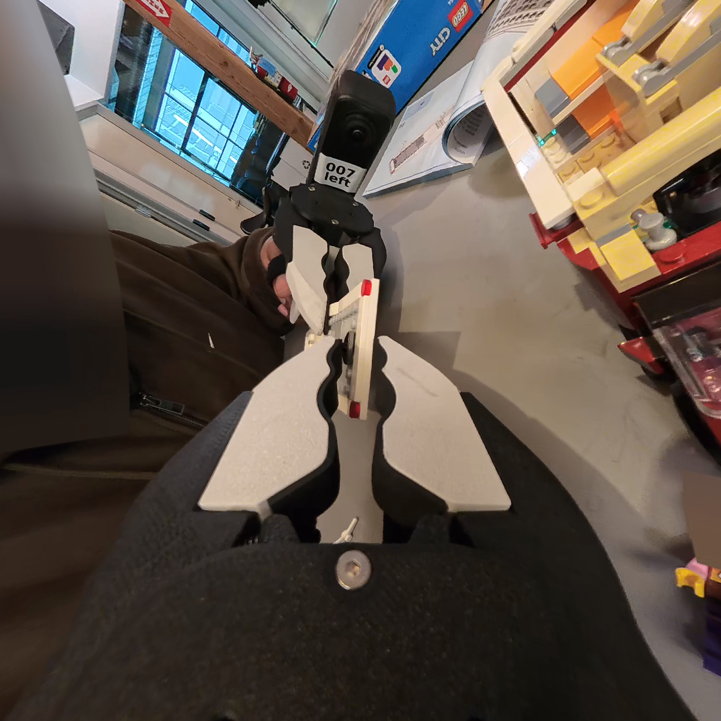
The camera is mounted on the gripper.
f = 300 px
**Question:** Pixel (661,2) is how far from the camera, in cm? No need to be exact.
**Answer:** About 9 cm

**Question:** Could you estimate how far pixel (423,375) is from the camera, in cm? No need to be exact.
**Answer:** About 10 cm

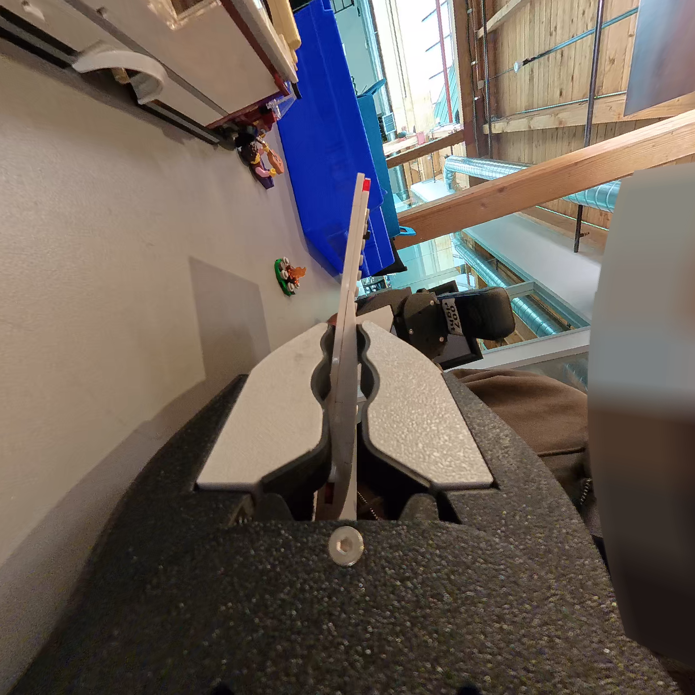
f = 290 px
**Question:** Pixel (531,316) is how far from the camera, in cm? No need to be exact.
**Answer:** About 354 cm

**Question:** Could you estimate how far pixel (296,292) is from the camera, in cm? No need to be exact.
**Answer:** About 28 cm

